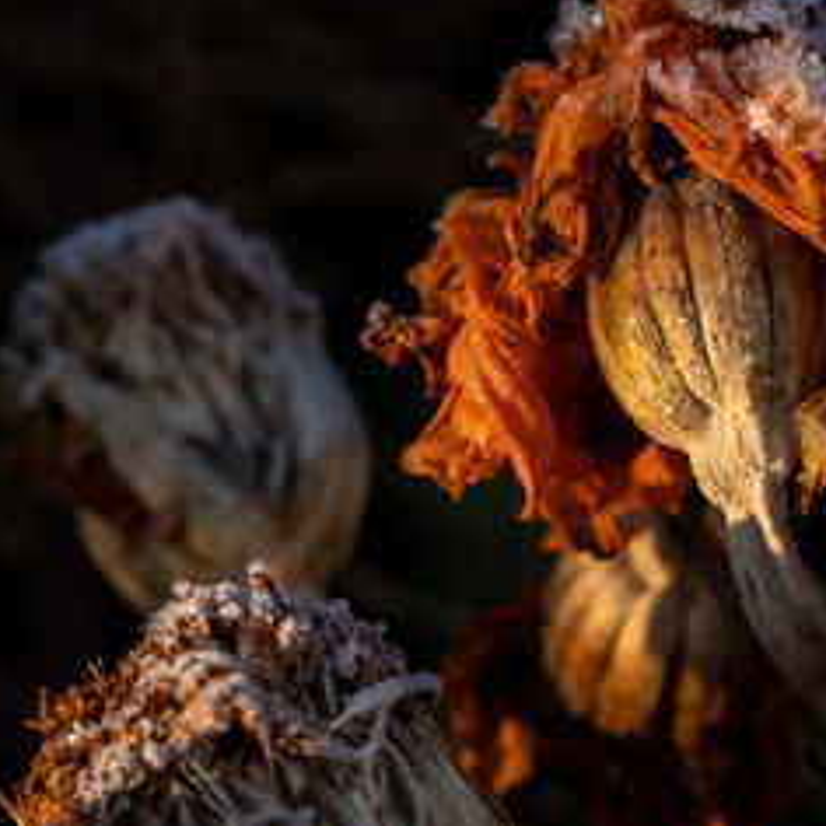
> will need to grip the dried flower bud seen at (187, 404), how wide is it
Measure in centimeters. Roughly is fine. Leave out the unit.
2
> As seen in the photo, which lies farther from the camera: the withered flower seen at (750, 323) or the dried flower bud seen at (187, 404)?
dried flower bud
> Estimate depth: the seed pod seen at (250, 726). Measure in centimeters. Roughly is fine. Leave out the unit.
12
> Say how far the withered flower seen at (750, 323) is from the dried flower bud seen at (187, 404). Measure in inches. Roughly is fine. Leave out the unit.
2
